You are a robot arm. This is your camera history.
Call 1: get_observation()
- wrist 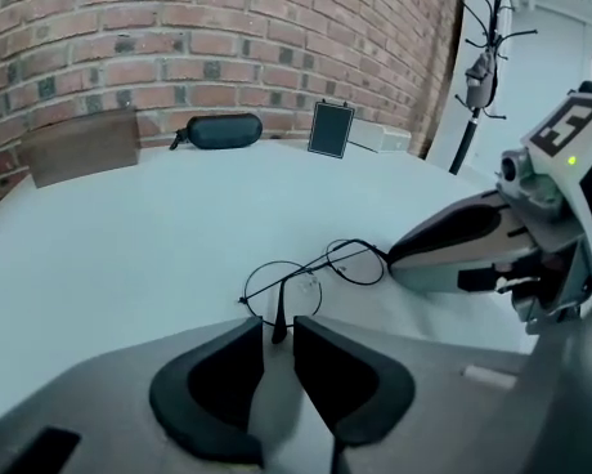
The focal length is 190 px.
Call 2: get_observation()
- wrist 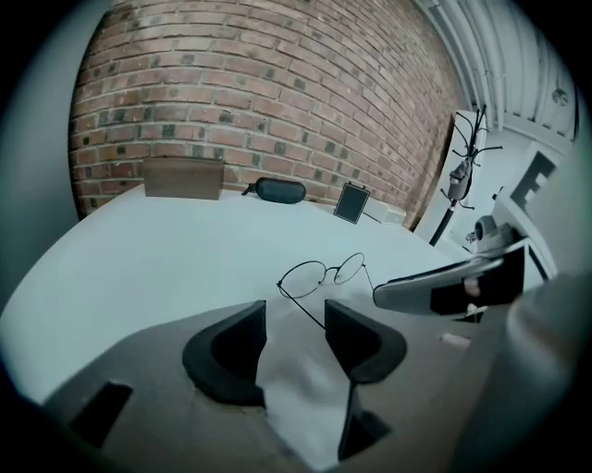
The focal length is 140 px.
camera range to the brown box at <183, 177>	265 millimeters
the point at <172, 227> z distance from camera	192 millimeters
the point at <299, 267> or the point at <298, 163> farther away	the point at <298, 163>
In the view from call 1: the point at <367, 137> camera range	586 millimeters
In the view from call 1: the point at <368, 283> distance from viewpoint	160 millimeters
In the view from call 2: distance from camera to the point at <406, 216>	1005 millimeters
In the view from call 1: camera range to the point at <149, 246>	146 millimeters
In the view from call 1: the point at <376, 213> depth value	259 millimeters
